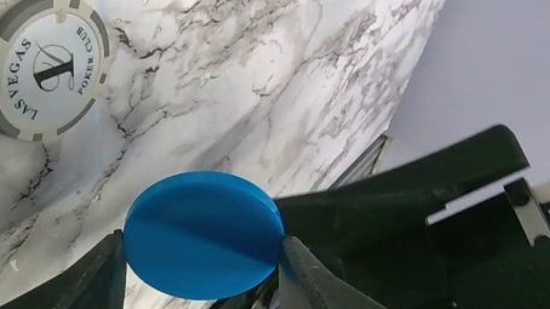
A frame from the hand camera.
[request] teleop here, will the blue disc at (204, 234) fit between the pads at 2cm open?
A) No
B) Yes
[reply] A)
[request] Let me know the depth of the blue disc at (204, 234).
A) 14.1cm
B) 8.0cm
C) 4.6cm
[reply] A)
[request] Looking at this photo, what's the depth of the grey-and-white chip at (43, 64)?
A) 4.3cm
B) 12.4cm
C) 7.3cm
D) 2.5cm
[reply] B)
